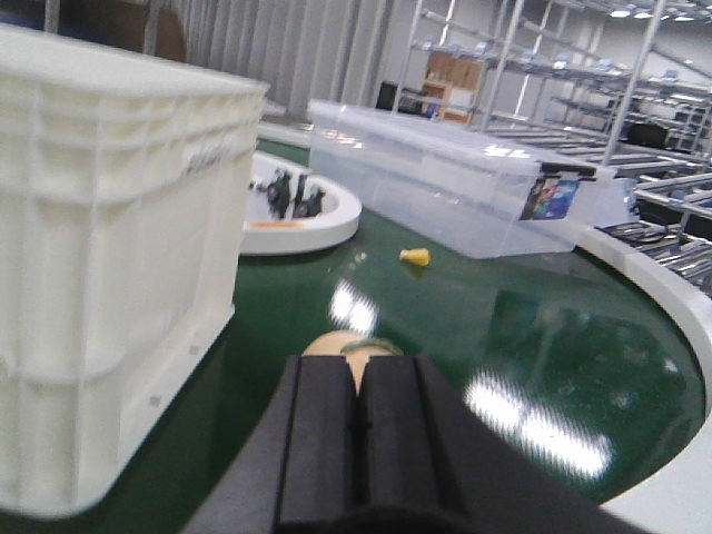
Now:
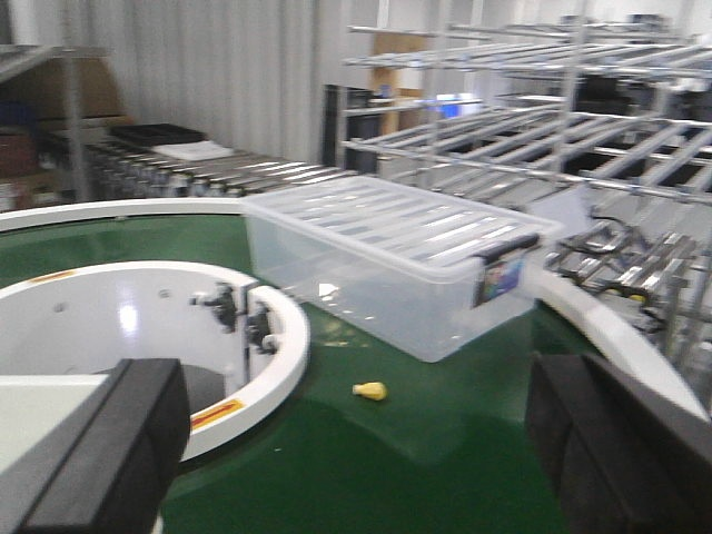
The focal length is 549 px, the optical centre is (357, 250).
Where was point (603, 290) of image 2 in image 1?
hidden
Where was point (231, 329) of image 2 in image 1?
[281, 216]
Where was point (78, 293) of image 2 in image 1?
hidden
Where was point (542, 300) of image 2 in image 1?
[582, 247]
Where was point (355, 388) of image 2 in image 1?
[402, 253]
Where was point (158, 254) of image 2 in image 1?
hidden
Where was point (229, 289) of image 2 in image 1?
[287, 177]
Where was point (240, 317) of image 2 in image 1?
[291, 204]
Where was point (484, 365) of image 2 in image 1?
[523, 269]
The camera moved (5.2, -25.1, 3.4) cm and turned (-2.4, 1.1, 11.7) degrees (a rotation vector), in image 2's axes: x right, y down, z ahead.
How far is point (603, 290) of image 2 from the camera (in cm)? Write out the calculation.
In image 1: hidden, so can't triangulate
Depth by eye ≈ 126.0 cm
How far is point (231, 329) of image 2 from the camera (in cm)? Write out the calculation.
In image 1: (281, 216)
Lens distortion: small
With the camera's turn undone = (281, 216) rotated by (2.4, -1.1, -11.7) degrees = (262, 210)
Shift in y = 210 - 329 = -119 px
Pixels from centre = 210 - 250 = -40 px
Depth = (focal length × move down - pixels from centre × move ahead) / shift = (549 × (-25.1) - (-40) × 3.4) / (-119) = (-13779.9 - (-136)) / (-119) = -13643.9 / (-119) = 114.7 cm
